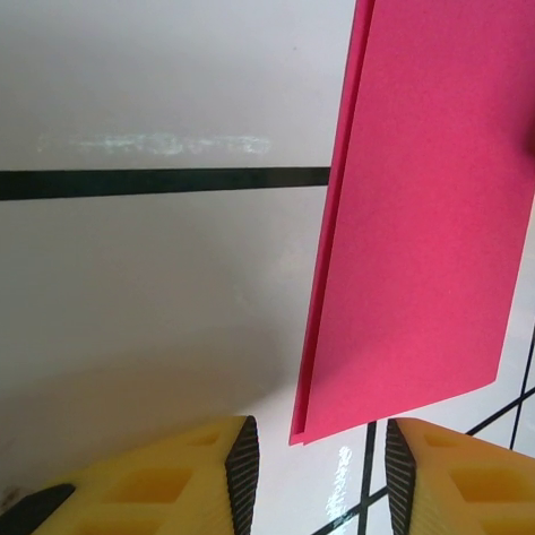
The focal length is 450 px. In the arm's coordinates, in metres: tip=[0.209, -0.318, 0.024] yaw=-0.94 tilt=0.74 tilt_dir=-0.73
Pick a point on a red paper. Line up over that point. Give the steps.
Red paper: at (451, 89)
Spot straight below the gripper: (281, 406)
Gap right in the picture ≈ 0.055 m
Gap up in the picture ≈ 0.072 m
Picture right, in the arm's axes = (cos(yaw), sin(yaw)) = (cos(-0.94), sin(-0.94)) = (0.590, -0.808)
Picture up, in the arm's axes = (-sin(yaw), cos(yaw)) = (0.808, 0.590)
Move = gap right × picture right + gap up × picture up = 0.055 × (0.590, -0.808) + 0.072 × (0.808, 0.590) = (0.091, -0.002) m
Goal = tip + move = (0.209, -0.318) + (0.091, -0.002) = (0.300, -0.320) m
Length of the move = √(0.091² + (-0.002)²) = 0.091 m
Lined up already (within 0.02 m)? 0.091 ≥ 0.02, so no
